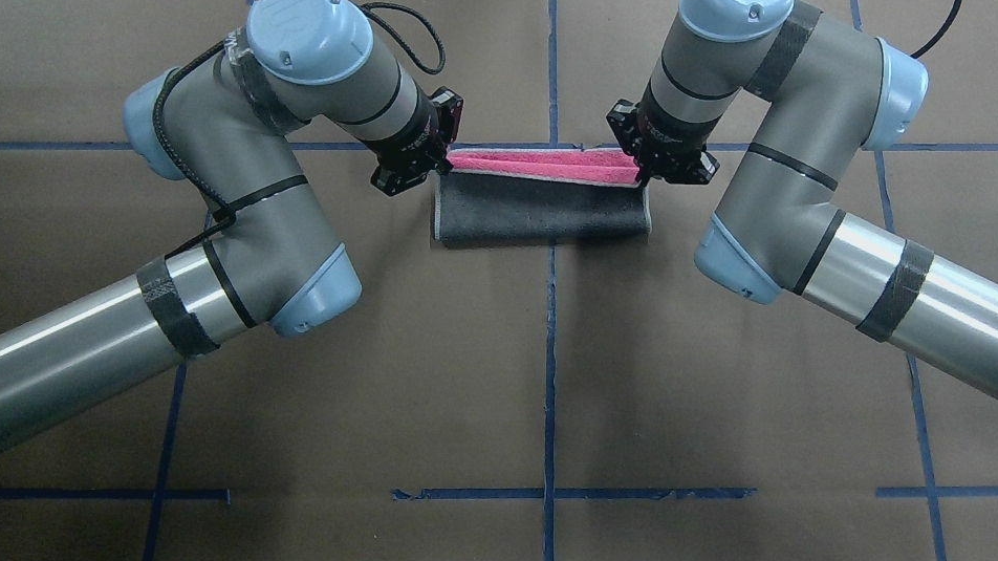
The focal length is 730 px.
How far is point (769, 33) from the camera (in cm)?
53.9
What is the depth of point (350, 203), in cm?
86.6
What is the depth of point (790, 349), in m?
0.81
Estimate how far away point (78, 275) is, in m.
0.83
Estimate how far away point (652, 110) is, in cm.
67.2
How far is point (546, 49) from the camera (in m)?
0.94
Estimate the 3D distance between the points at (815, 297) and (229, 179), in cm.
45.1
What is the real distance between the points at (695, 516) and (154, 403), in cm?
58.5
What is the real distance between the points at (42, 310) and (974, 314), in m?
0.93
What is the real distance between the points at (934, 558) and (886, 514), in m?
0.06
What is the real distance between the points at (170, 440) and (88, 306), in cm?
31.4
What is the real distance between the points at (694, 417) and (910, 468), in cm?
22.8
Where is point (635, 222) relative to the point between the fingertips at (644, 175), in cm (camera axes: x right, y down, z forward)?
-0.9, 5.4, 0.6
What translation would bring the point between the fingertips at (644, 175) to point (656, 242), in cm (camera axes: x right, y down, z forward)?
1.6, 7.7, 1.5
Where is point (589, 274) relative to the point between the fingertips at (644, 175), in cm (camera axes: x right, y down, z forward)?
-6.2, 11.3, 0.1
